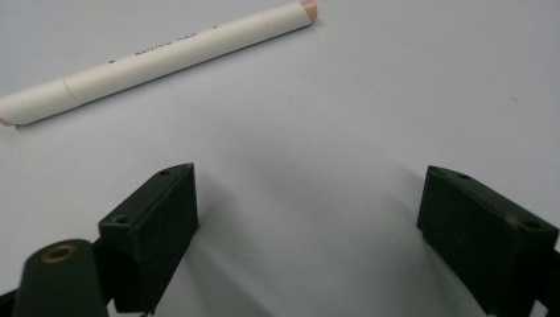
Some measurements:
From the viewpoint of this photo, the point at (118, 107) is 12.5 cm away.
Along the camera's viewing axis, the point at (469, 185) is 7.2 cm out.
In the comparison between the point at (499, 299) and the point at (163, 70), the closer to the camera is the point at (499, 299).
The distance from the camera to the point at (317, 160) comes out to 11.3 cm.
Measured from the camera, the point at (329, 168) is 11.2 cm away.
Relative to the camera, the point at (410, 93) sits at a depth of 13.0 cm.
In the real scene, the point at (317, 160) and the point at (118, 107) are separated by 9.0 cm, point to point.
